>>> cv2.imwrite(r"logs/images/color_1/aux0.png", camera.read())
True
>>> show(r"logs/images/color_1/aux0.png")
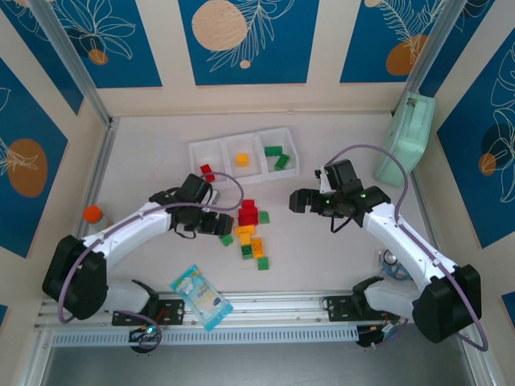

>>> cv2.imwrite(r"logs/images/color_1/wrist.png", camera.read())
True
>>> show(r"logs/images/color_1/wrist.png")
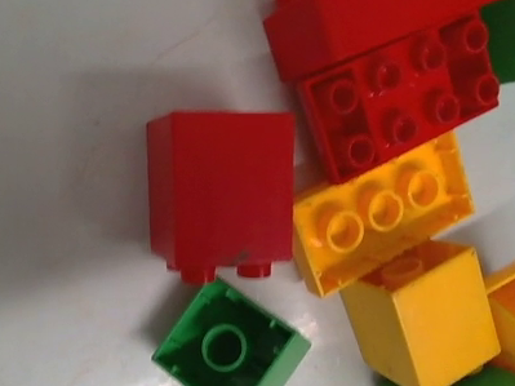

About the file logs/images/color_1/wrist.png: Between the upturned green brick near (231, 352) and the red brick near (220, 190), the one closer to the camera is the red brick.
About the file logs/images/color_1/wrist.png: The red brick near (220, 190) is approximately 3.9 cm in width.
